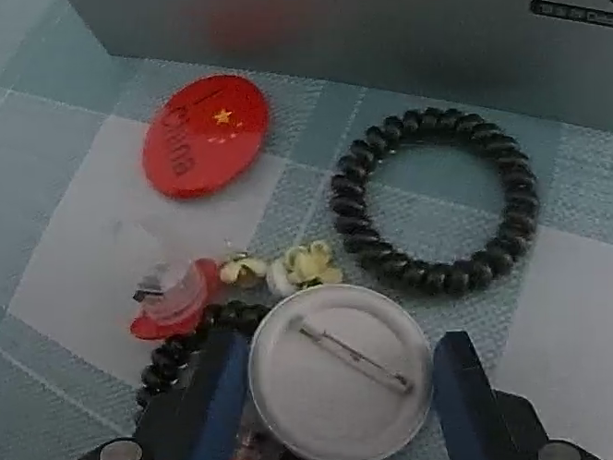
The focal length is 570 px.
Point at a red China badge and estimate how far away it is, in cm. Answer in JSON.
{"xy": [206, 147], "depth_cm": 16.0}
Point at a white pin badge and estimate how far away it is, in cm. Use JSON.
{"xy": [340, 373], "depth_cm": 12.1}
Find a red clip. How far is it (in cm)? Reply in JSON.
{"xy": [169, 307], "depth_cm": 12.9}
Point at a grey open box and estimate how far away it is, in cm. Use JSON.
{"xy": [559, 2], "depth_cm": 11.0}
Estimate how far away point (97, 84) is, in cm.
19.1
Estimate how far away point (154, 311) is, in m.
0.129
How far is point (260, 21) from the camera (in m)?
0.153
